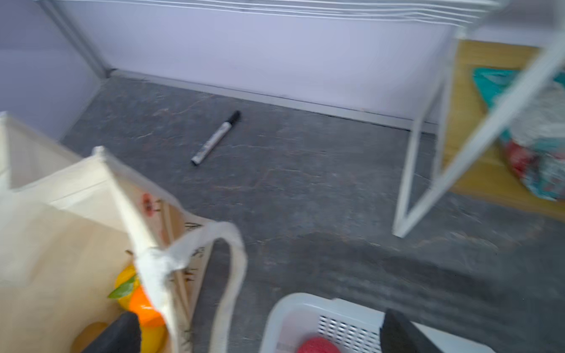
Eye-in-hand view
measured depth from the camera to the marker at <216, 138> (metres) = 0.541
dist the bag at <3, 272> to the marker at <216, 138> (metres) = 0.353
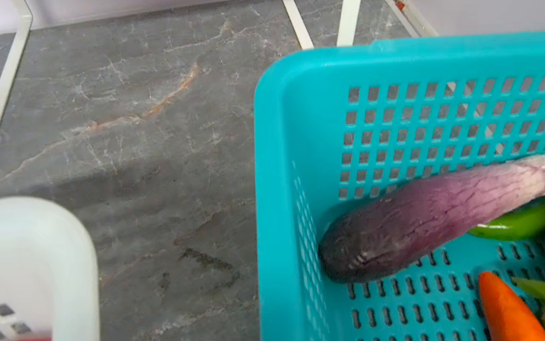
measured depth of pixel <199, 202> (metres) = 0.259
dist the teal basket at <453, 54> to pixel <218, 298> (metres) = 0.183
